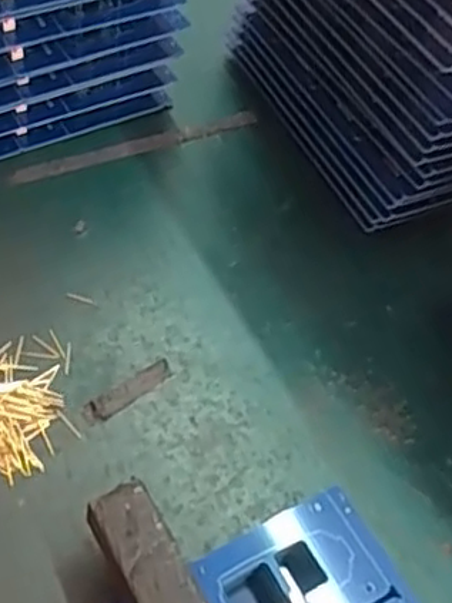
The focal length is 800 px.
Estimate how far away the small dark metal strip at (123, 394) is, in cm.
34.2
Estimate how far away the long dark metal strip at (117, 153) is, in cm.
44.6
